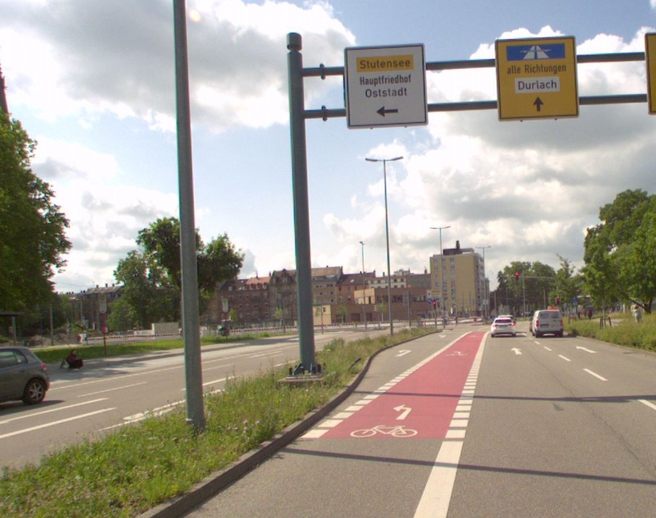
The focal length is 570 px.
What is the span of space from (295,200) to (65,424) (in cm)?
604

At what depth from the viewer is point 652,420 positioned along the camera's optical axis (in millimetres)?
6919

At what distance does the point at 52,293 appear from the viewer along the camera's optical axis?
188ft

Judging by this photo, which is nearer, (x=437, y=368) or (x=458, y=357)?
(x=437, y=368)

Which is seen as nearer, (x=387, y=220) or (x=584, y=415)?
(x=584, y=415)

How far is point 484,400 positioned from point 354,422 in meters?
2.81

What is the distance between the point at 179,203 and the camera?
7827mm

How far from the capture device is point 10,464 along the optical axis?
7614 mm

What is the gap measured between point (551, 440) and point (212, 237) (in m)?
51.6

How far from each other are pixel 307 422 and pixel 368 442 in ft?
4.95

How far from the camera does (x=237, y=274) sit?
55.2 metres

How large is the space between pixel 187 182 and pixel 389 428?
162 inches

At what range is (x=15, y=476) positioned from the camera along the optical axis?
6.14m

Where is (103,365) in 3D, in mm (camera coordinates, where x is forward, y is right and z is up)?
(30113, -10475, -5288)

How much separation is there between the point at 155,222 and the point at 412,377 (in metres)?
43.0

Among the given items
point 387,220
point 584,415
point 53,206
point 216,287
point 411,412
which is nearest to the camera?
point 584,415

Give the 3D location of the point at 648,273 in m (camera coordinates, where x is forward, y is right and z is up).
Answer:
(39.98, 24.83, -1.00)

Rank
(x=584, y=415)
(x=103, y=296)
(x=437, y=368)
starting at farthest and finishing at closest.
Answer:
(x=103, y=296) → (x=437, y=368) → (x=584, y=415)

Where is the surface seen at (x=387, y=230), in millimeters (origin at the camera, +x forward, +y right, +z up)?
(38971, 4386, 1844)

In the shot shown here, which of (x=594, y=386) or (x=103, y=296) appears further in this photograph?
(x=103, y=296)

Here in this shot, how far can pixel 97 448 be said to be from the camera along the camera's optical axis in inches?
276

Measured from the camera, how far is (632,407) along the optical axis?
795 cm

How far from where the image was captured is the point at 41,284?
56039 mm
